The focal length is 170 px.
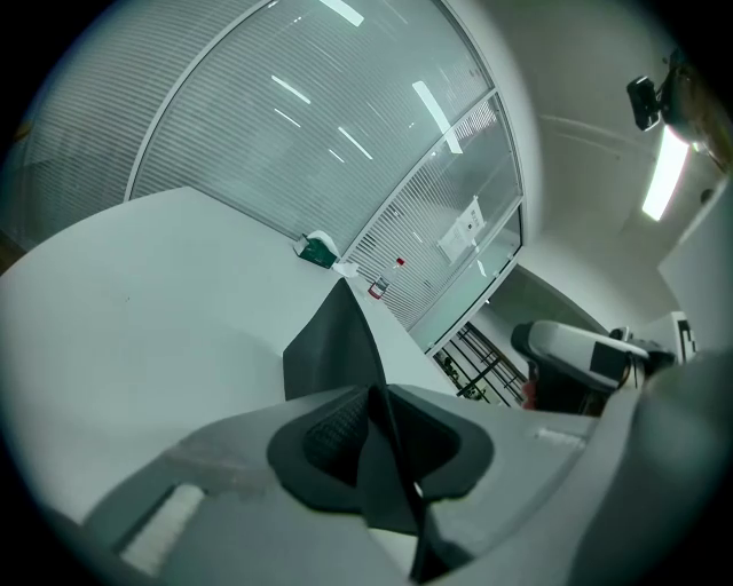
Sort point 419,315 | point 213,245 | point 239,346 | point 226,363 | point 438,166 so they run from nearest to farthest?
point 226,363, point 239,346, point 213,245, point 438,166, point 419,315

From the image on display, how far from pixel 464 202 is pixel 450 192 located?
0.170 m

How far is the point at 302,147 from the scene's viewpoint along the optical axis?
537mm

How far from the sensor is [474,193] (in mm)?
1021

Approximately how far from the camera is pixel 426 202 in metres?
0.922

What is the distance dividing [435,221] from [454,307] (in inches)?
47.94

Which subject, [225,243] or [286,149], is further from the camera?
[286,149]

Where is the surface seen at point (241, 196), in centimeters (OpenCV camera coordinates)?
(-51.9, -39.8, 54.5)

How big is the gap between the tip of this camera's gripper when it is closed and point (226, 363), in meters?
0.183

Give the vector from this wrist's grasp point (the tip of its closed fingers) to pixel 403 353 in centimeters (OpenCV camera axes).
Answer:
(9.9, 13.1, 41.1)

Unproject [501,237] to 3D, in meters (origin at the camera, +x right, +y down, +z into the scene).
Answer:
(1.407, -0.615, 1.541)

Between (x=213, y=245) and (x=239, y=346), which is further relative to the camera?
(x=213, y=245)

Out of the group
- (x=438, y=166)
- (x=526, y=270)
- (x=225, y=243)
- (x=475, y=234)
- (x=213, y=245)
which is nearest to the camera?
(x=213, y=245)

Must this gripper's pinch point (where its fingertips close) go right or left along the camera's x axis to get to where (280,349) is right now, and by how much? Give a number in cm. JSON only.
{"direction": "left", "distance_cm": 14.2}

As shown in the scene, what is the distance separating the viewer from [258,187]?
1.828ft

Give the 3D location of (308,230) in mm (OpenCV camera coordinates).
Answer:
(-289, -304, 764)

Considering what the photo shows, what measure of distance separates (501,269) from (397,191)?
1.973m

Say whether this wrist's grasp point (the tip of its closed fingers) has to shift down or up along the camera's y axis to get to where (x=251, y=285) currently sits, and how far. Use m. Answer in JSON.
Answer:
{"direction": "up", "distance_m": 0.072}

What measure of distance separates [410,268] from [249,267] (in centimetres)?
102.8

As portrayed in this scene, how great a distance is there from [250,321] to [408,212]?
94.7cm

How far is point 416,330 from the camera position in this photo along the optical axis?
1787 millimetres

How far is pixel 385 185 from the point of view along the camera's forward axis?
78.1 cm

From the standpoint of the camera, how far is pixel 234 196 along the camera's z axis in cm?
53.1

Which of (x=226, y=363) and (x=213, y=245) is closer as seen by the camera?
(x=226, y=363)

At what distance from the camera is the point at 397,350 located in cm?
50.3

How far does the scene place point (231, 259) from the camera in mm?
320

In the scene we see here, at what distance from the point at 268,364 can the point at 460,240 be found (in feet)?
4.762
